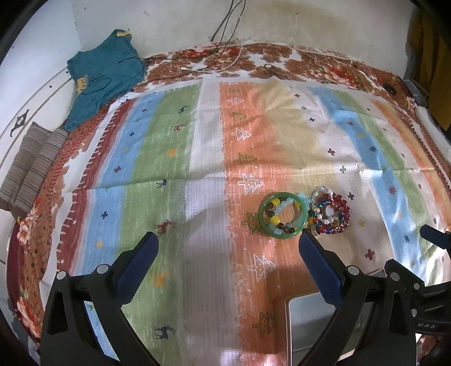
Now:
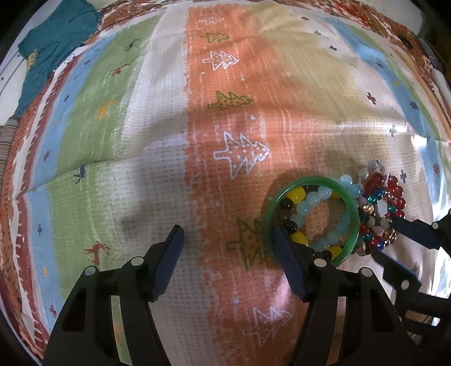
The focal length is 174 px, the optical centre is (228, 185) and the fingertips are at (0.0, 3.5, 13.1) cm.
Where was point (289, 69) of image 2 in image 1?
[278, 140]
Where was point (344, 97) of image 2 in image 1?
[310, 154]
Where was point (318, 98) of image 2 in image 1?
[291, 156]
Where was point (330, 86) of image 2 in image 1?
[301, 148]
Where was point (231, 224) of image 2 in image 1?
[244, 214]
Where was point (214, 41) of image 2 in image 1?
[237, 120]
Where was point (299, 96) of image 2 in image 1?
[281, 156]
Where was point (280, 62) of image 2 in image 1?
[274, 135]
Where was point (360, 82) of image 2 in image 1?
[324, 142]
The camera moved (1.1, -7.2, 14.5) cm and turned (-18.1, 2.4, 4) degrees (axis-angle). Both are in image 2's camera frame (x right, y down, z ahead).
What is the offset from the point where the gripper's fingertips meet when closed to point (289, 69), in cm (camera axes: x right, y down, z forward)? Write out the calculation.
In image 1: (278, 140)
Lens distortion: too large to triangulate
Depth by eye ≈ 16.3 cm
Right of the camera ≈ 7.2 cm
Down from the camera ≈ -13.8 cm
Offset = (right, down, depth) − fingertips = (7.2, -13.8, 16.3) − (0.0, 3.5, 13.1) = (7.2, -17.3, 3.2) cm
Would closing now pinch that exact spot? no
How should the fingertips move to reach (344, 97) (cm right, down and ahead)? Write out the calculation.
In image 1: (310, 154)
Lens distortion: too large to triangulate
Depth by eye ≈ 14.8 cm
Right of the camera ≈ 13.4 cm
Down from the camera ≈ -10.2 cm
Offset = (right, down, depth) − fingertips = (13.4, -10.2, 14.8) − (0.0, 3.5, 13.1) = (13.4, -13.7, 1.7) cm
Would closing now pinch that exact spot? no
